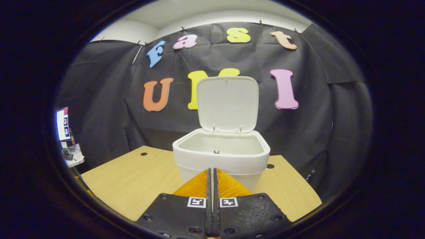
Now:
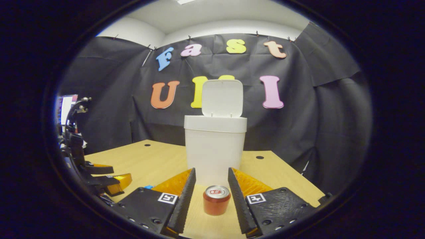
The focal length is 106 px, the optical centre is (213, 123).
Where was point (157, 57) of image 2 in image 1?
[148, 53]
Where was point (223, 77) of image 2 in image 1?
[226, 71]
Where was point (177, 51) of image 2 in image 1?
[169, 44]
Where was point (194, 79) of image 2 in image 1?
[189, 75]
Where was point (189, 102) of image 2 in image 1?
[186, 103]
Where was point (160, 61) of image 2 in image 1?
[150, 57]
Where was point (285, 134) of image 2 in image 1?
[298, 139]
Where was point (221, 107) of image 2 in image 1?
[227, 116]
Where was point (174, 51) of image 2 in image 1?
[166, 44]
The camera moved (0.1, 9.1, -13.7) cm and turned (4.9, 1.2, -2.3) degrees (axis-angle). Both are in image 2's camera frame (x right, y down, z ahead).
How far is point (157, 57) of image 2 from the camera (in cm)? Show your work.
Same point in image 1: (148, 53)
Lens distortion: too large to triangulate
Estimated depth ≈ 92.4 cm
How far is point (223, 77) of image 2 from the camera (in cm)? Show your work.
Same point in image 1: (226, 71)
Lens distortion: too large to triangulate
Estimated depth ≈ 78.5 cm
